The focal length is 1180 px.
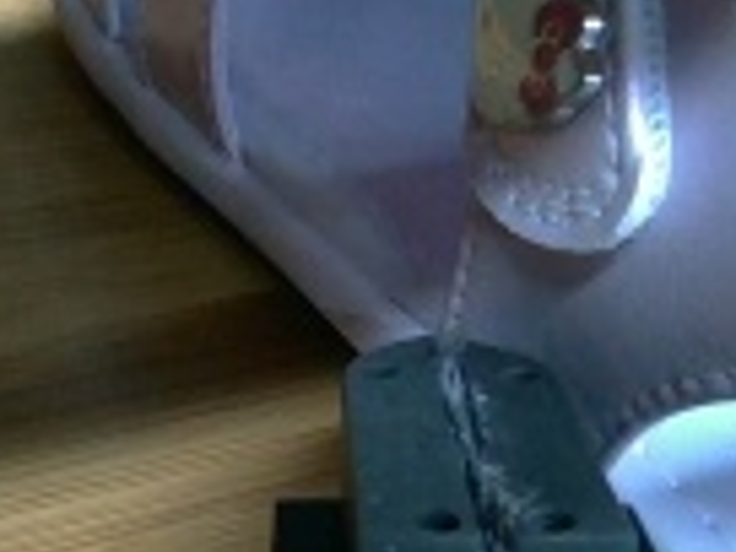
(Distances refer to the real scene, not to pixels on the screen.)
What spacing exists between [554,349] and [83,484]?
5.0 centimetres

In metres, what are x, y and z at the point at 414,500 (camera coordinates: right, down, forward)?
(0.003, 0.015, 0.077)

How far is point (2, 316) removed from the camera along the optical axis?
127 mm

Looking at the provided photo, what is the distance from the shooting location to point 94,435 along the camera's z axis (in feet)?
0.387

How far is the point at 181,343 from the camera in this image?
0.429 feet

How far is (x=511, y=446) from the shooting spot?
82 mm

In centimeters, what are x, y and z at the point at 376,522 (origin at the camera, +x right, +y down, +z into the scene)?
(0.1, 1.6, 7.6)

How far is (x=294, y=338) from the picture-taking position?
0.135 metres

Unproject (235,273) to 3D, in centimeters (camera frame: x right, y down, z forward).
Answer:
(-1.6, 0.0, 14.1)

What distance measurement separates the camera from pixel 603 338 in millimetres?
88

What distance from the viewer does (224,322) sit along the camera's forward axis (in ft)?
0.442

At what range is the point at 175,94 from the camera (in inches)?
5.52

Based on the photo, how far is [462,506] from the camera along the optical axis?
0.075 m

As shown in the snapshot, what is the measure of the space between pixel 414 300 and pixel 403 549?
3.9 cm
